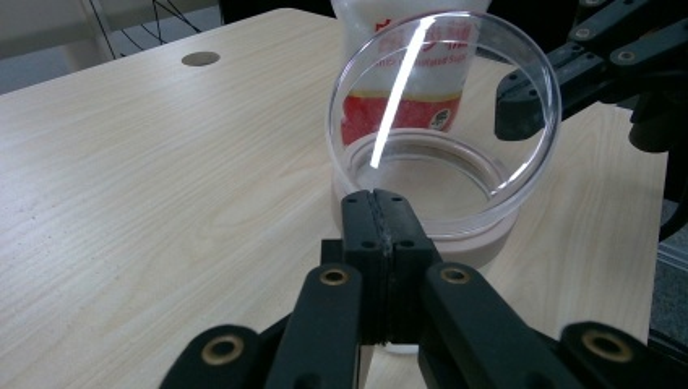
> Looking at this photo, what's the depth of pixel (x=221, y=46) in cm?
Approximately 49.3cm
> Pixel (x=67, y=153) and pixel (x=221, y=46): distance in cm?
Approximately 26.3cm
> Distance of pixel (x=284, y=195) relative to pixel (x=213, y=245) in cm?
Approximately 6.6cm
> Which is the more faraway one, pixel (x=302, y=310) or pixel (x=185, y=122)?
Pixel (x=185, y=122)
> Pixel (x=213, y=245) and pixel (x=313, y=135): which one is nearer to the camera?
Pixel (x=213, y=245)
> How far is it from pixel (x=313, y=135) over to pixel (x=185, y=122) in cm?
Approximately 13.0cm
> Checking: how far is pixel (x=67, y=153) from my camera right now in cm?
Approximately 30.9cm
> Work out how far pixel (x=284, y=195) is from the camera's viewpoint. (in cm)
Approximately 27.8cm
